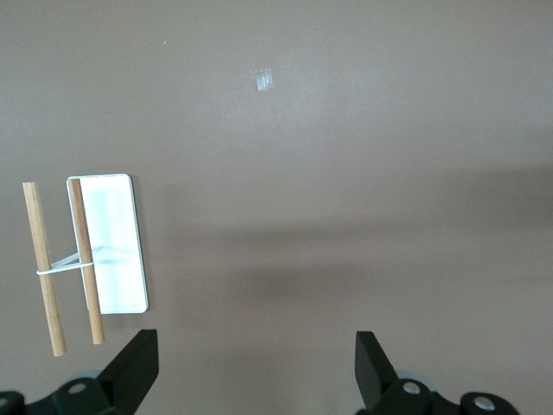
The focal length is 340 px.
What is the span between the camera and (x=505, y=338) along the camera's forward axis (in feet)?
1.831

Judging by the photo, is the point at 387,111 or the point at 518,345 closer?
the point at 387,111

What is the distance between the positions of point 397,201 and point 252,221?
0.766ft

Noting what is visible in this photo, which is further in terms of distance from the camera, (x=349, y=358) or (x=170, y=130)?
(x=349, y=358)

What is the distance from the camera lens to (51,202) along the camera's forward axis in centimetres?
55.6

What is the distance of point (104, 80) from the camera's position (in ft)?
1.701

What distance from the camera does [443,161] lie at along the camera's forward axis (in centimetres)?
51.4

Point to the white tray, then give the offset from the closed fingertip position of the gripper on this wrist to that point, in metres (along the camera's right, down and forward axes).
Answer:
(108,243), offset (-0.275, -0.009, 0.393)

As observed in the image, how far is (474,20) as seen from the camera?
47.9 centimetres

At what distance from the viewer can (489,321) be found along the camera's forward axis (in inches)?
21.83

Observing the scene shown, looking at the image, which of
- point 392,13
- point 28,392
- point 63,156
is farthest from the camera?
point 28,392

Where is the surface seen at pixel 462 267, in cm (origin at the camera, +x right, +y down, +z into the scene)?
(29.9, 9.2, 54.1)

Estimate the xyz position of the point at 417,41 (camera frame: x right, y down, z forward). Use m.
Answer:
(0.203, -0.250, 0.487)

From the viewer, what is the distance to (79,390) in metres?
0.102

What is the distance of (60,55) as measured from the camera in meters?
0.515

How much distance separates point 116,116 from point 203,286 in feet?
1.016

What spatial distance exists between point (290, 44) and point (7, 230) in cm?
56.4

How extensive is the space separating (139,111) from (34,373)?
0.522 metres
